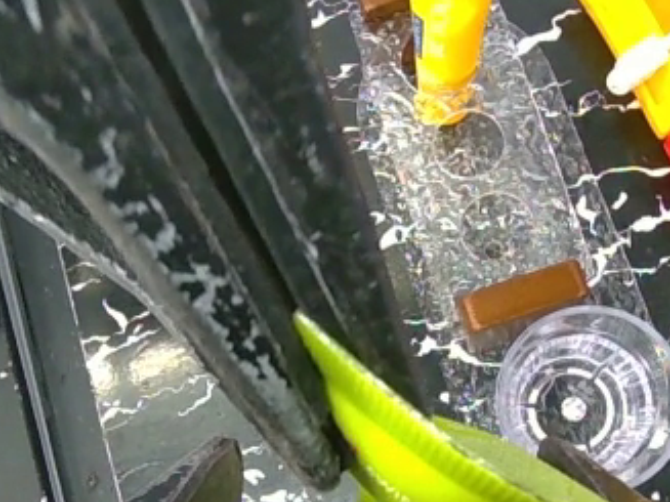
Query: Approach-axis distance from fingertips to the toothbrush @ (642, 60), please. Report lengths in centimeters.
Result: ~30.0 centimeters.
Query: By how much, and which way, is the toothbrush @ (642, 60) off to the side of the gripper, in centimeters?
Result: 12.7 centimeters to the right.
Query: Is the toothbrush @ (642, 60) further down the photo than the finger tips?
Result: No.
